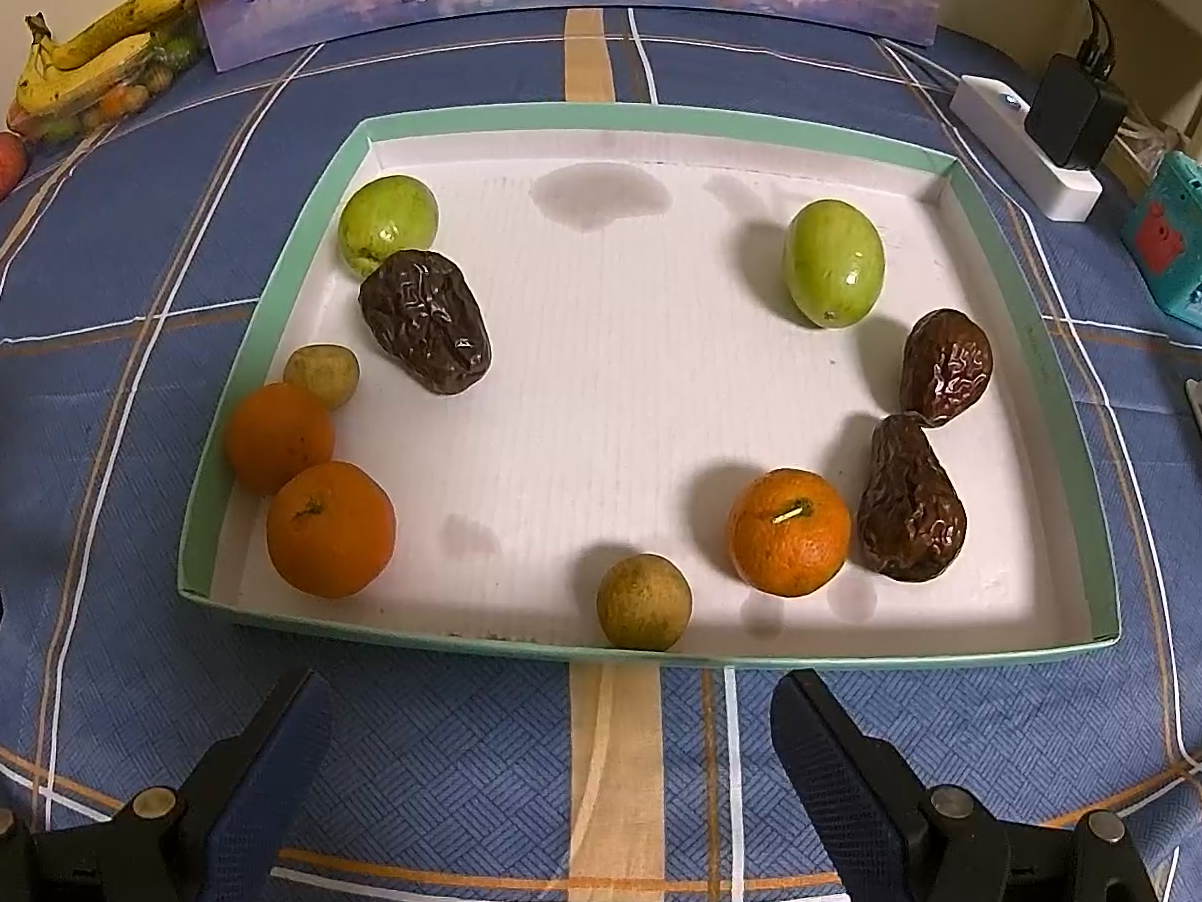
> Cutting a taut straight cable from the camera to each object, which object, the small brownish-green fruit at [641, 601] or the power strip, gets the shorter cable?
the small brownish-green fruit
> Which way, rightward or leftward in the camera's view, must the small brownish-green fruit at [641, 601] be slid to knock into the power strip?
rightward
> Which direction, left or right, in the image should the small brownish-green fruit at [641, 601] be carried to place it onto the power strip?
right
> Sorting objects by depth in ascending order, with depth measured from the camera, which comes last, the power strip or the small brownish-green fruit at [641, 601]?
the power strip
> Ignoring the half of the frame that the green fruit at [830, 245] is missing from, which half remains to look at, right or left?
right
